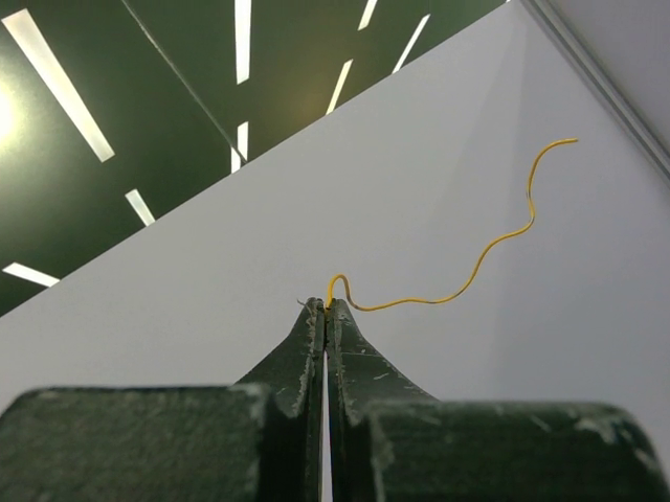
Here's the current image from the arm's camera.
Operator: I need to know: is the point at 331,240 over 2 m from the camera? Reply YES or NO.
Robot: NO.
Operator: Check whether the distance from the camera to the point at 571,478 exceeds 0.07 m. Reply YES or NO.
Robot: NO.
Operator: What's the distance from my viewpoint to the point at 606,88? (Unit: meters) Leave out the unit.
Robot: 0.892
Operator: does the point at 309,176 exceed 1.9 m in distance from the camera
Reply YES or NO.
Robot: NO.
